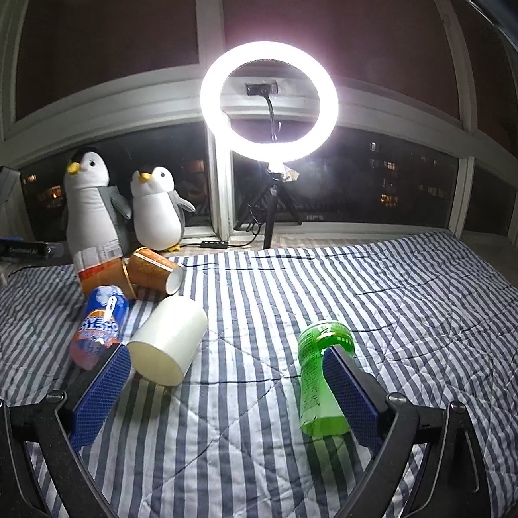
### What's the actual width across the white cup?
0.067 m

### So how far away from us is the green bottle in this picture?
0.167 m

### Depth estimate for the blue can, please.
0.303 m

